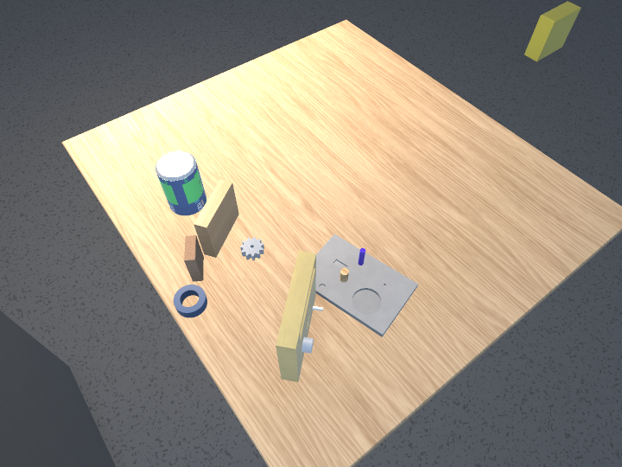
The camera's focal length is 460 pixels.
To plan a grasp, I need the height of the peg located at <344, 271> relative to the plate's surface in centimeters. About 2.6 cm.
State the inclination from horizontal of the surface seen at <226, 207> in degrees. About 90 deg.
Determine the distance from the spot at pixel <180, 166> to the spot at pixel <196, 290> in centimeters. About 22.6 cm.
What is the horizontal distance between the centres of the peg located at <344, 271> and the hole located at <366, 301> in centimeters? About 5.7 cm.
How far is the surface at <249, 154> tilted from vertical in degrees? About 90 deg.
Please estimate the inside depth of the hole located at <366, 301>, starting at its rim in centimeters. About 0.6 cm.
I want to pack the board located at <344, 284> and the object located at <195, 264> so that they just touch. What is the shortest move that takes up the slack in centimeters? About 16.5 cm.
